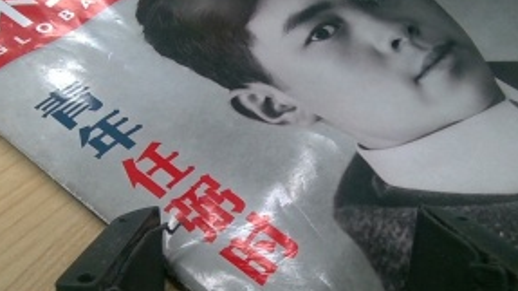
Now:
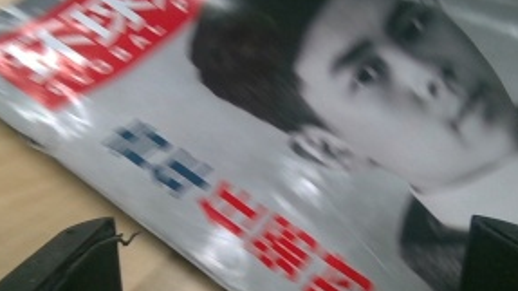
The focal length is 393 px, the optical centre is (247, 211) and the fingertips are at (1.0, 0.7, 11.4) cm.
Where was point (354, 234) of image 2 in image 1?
[286, 193]
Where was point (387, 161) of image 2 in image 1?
[336, 118]
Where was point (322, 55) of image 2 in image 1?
[277, 10]
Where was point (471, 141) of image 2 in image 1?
[434, 97]
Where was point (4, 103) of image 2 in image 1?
out of view
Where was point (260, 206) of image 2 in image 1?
[188, 166]
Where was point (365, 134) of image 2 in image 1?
[315, 90]
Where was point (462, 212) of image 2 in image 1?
[412, 171]
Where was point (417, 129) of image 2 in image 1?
[374, 84]
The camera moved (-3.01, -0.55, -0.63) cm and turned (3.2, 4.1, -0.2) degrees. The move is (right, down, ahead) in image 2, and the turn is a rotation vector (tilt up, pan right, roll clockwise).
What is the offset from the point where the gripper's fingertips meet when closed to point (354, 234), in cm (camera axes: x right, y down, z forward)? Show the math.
Same point in image 1: (286, 193)
Lens distortion: small
Corrected for the turn = (286, 193) rotated by (-3.2, -4.1, 0.2) degrees = (258, 215)
Disparity in x = 258 - 354 = -96 px
Pixels from centre = 258 - 247 = 11 px
Depth = (focal length * move right - pixels from centre * move ahead) / disparity = (393 * (-3.01) - 11 * (-0.63)) / (-96) = (-1182.93 - (-6.93)) / (-96) = -1176 / (-96) = 12.2 cm
Right of the camera = (x - centre x) * depth / focal length = (354 - 247) * 12.2 / 393 = 3.3 cm
Down from the camera = (y - centre y) * depth / focal length = (234 - 211) * 12.2 / 393 = 0.7 cm
From the fingertips = (right, down, depth) - fingertips = (3.3, 0.7, 12.2) - (1.0, 0.7, 11.4) = (2.3, 0.0, 0.8) cm
Between the fingers? maybe
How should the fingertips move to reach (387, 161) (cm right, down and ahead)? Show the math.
Same point in image 1: (336, 118)
Lens distortion: small
Corrected for the turn = (336, 118) rotated by (-3.2, -4.1, 0.2) degrees = (306, 142)
Disparity in x = 306 - 387 = -81 px
Pixels from centre = 306 - 247 = 59 px
Depth = (focal length * move right - pixels from centre * move ahead) / disparity = (393 * (-3.01) - 59 * (-0.63)) / (-81) = (-1182.93 - (-37.17)) / (-81) = -1145.76 / (-81) = 14.1 cm
Right of the camera = (x - centre x) * depth / focal length = (387 - 247) * 14.1 / 393 = 5.0 cm
Down from the camera = (y - centre y) * depth / focal length = (161 - 211) * 14.1 / 393 = -1.8 cm
From the fingertips = (right, down, depth) - fingertips = (5.0, -1.8, 14.1) - (1.0, 0.7, 11.4) = (4.0, -2.5, 2.7) cm
Between the fingers? no
